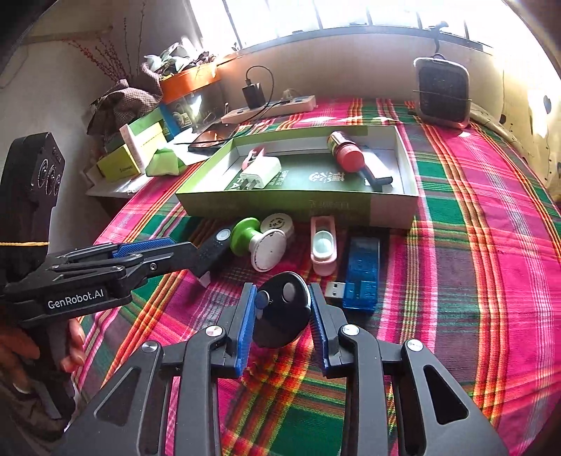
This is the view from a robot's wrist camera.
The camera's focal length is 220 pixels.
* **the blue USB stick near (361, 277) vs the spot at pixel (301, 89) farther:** spot at pixel (301, 89)
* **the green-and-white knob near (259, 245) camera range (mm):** 147
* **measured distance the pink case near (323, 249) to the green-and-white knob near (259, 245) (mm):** 43
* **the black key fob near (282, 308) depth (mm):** 107
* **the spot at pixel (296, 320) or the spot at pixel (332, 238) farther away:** spot at pixel (332, 238)
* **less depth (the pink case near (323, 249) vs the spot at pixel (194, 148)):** pink case near (323, 249)
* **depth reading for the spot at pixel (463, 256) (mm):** 123
